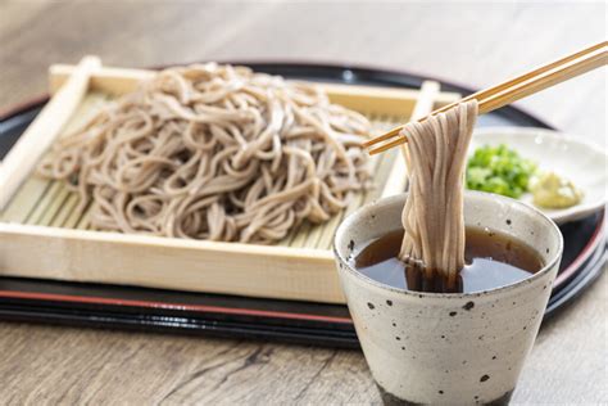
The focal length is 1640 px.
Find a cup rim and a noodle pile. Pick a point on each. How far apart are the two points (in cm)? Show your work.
Cup rim: pixel (468, 293), depth ≈ 60.3 cm
Noodle pile: pixel (214, 156), depth ≈ 80.6 cm
Difference across the image ≈ 11.9 cm
Depth difference = 80.6 - 60.3 = 20.3 cm
Total distance = √(difference across the image² + depth difference²) = √(11.9² + 20.3²) = 23.5 cm
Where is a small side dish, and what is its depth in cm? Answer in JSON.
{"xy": [540, 170], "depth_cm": 81.7}
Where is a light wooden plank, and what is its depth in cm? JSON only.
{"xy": [334, 91], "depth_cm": 88.8}
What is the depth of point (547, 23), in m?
1.062
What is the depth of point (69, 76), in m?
0.915
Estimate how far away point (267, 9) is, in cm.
112.0
